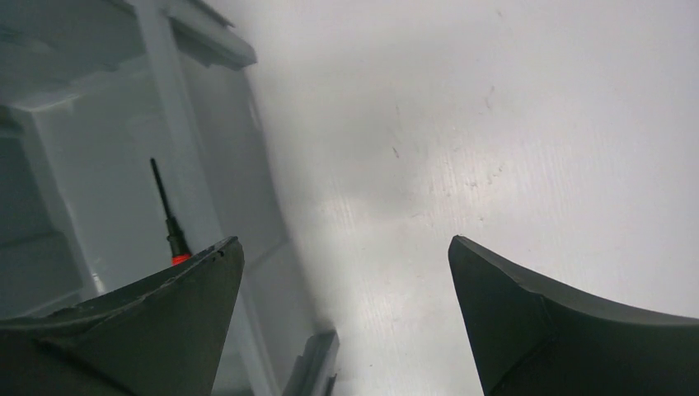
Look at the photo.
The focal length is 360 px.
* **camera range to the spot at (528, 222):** 35.8 cm
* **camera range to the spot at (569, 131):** 34.3 cm
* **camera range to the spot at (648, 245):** 34.9 cm
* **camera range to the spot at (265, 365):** 22.9 cm
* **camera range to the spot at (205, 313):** 10.9 cm
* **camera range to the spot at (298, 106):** 36.7 cm
